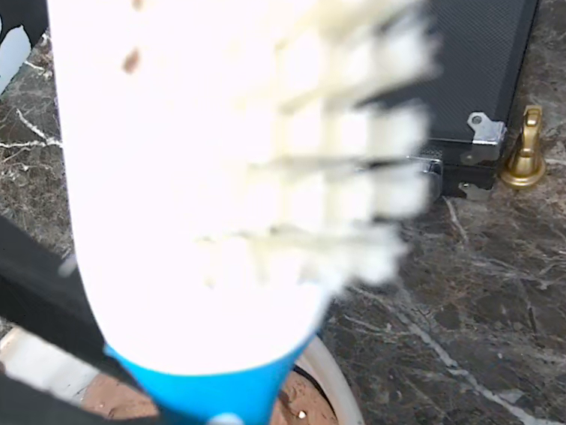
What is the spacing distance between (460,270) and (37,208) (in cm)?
41.0

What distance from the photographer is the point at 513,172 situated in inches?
15.06

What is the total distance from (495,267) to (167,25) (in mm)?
352

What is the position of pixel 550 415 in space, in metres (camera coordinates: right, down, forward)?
(0.157, 0.114, 0.310)

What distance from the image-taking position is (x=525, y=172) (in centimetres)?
37.7

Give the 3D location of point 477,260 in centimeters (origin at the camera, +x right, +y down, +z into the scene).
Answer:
(13.2, 3.5, 37.1)

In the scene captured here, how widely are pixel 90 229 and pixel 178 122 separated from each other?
0.016 meters

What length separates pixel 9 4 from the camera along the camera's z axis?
0.649 metres

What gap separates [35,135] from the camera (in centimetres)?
57.5

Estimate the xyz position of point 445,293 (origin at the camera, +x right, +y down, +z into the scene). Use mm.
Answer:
(110, 55, 364)

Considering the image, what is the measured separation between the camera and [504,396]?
32.1 centimetres

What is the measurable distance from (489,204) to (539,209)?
1.22 inches

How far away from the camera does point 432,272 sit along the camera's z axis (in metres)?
0.374

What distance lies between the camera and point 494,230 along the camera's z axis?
381 millimetres

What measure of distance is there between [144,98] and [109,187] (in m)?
0.010

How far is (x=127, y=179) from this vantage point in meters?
0.056

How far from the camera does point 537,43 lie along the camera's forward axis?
458 mm
